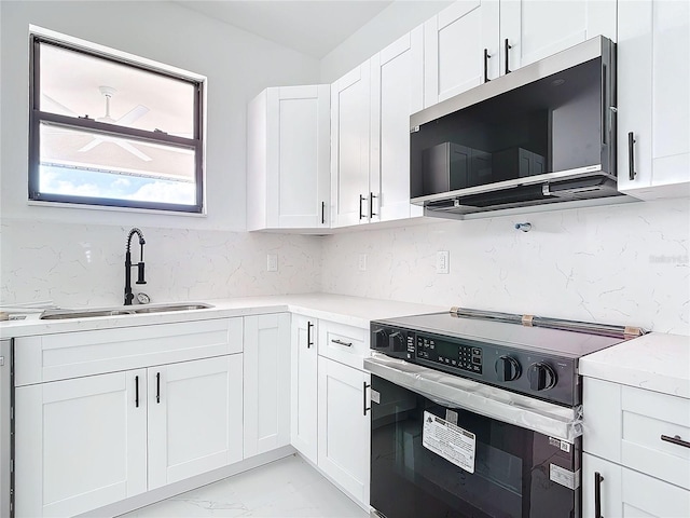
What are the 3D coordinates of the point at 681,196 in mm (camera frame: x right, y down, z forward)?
(1123, -207, 1313)

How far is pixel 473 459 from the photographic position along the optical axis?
4.01ft

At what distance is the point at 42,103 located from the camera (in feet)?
7.05

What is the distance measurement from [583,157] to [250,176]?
2.08 m

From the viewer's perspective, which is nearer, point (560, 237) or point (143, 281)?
point (560, 237)

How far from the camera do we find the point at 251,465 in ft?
7.25

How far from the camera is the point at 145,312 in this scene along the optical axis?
2.25 meters

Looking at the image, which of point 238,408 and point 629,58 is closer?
point 629,58

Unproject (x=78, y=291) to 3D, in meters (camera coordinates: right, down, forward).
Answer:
(-1.46, 0.18, 2.16)

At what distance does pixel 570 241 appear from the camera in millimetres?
1606

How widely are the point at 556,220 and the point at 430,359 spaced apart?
0.82 m

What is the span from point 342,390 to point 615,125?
1.48m

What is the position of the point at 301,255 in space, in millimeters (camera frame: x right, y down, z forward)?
(-334, -29, 3010)

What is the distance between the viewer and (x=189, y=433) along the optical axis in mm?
1948

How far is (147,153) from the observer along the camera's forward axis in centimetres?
251

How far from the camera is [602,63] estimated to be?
116cm

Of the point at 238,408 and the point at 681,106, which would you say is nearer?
the point at 681,106

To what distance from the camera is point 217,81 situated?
2.68m

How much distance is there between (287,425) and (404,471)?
3.23 feet

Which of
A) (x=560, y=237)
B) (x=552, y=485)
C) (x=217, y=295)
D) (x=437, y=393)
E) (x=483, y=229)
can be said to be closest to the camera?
(x=552, y=485)

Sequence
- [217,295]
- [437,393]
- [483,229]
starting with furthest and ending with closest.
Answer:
1. [217,295]
2. [483,229]
3. [437,393]

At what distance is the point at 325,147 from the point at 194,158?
0.90 metres

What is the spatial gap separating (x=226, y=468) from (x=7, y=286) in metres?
1.46
